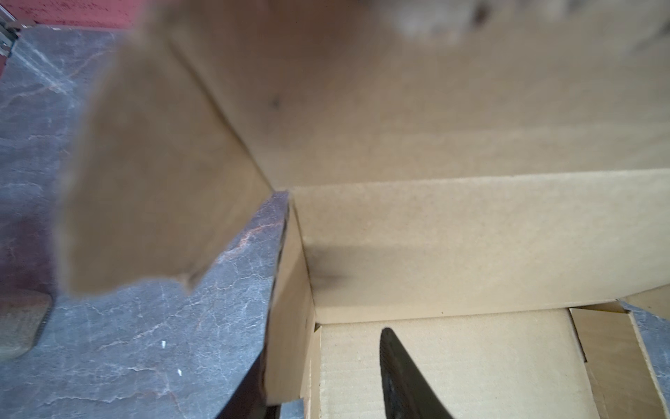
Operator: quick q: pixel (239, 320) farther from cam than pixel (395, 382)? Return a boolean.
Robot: true
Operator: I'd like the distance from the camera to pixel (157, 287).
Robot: 9.5 inches
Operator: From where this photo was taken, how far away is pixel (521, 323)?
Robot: 9.8 inches
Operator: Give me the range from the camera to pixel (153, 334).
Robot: 9.0 inches
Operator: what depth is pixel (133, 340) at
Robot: 8.9 inches
